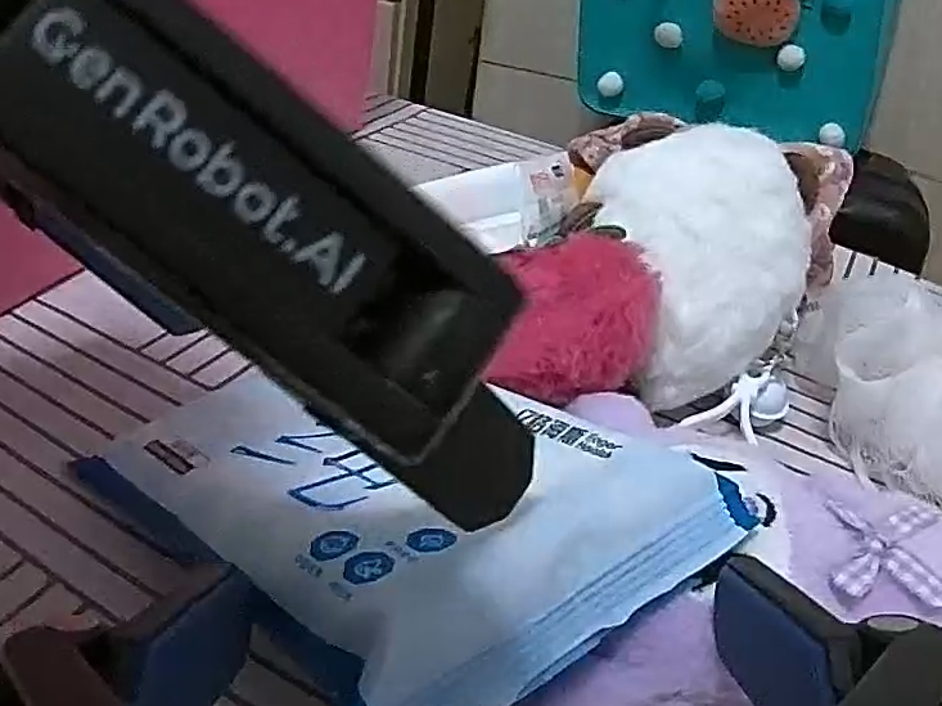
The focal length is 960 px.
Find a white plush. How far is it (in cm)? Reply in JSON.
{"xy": [706, 199], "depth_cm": 25.0}
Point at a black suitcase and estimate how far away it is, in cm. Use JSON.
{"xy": [884, 217], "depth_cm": 87.2}
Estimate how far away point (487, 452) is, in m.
0.14
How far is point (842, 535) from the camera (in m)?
0.18
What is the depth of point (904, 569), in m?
0.17
